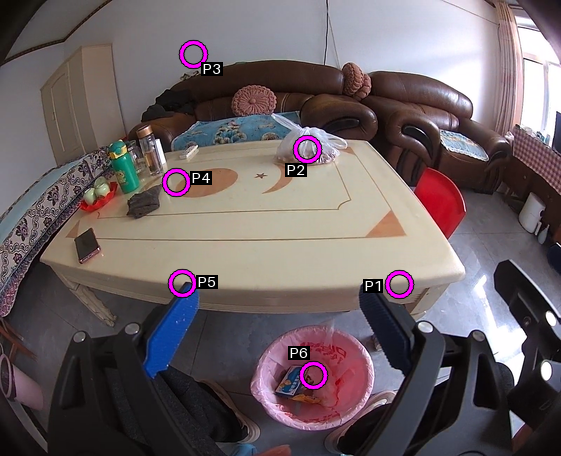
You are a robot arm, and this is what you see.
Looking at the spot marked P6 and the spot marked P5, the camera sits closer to the spot marked P5.
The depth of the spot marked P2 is 69 centimeters.
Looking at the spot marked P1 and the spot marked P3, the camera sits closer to the spot marked P1.
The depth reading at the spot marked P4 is 68 centimeters.
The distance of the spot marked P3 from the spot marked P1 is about 255 centimeters.
